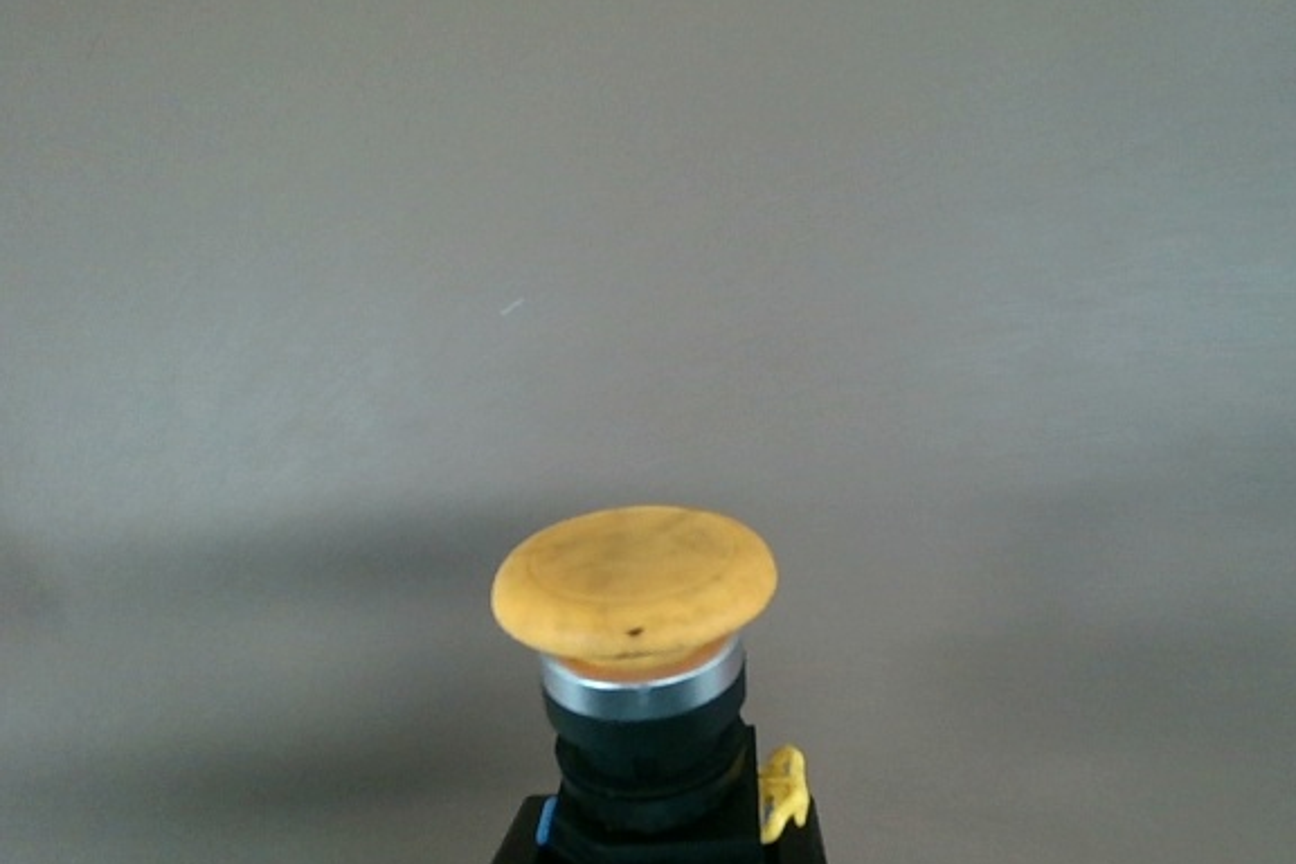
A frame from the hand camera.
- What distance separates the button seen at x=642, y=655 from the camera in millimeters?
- roughly 119 millimeters
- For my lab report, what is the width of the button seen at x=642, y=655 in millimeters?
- roughly 41 millimeters
